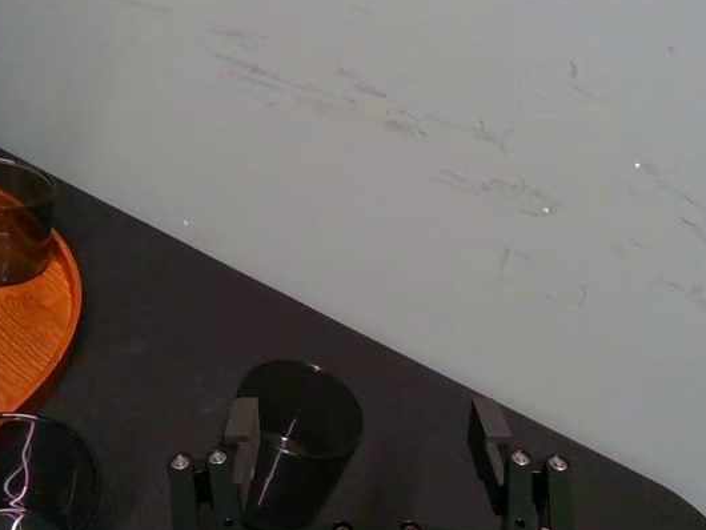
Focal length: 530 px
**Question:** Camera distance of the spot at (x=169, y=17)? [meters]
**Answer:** 0.413 m.

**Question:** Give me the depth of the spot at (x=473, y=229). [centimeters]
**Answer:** That's 40.3 cm.

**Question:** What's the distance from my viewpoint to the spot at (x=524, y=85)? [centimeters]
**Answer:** Looks like 35.9 cm.

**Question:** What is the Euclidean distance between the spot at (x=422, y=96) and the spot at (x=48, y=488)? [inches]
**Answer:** About 12.8 in, straight-line.

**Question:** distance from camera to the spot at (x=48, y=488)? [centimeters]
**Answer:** The camera is 22.1 cm from the spot at (x=48, y=488).

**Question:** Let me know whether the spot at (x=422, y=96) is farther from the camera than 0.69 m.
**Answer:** nope

